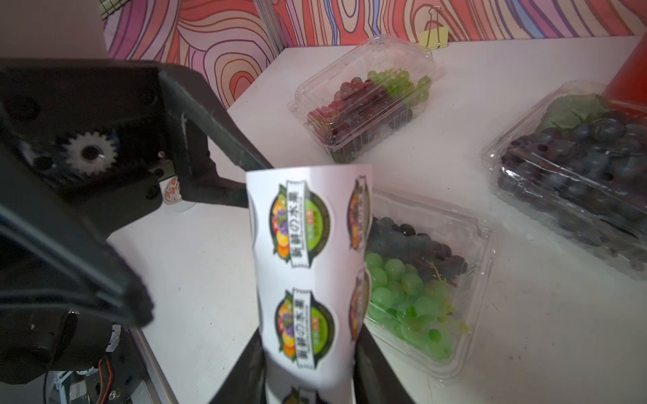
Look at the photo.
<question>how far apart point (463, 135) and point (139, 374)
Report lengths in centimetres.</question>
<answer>My estimate is 54.6 cm.</answer>
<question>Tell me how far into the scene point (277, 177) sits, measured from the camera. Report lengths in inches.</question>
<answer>Point (277, 177) sits about 2.9 in away.</answer>
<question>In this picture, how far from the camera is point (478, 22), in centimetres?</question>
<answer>I'd estimate 43.7 cm.</answer>
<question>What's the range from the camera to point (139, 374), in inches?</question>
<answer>Estimated at 11.7 in.</answer>
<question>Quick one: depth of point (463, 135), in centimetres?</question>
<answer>It's about 33.5 cm away.</answer>
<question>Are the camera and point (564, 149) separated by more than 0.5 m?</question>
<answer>No</answer>
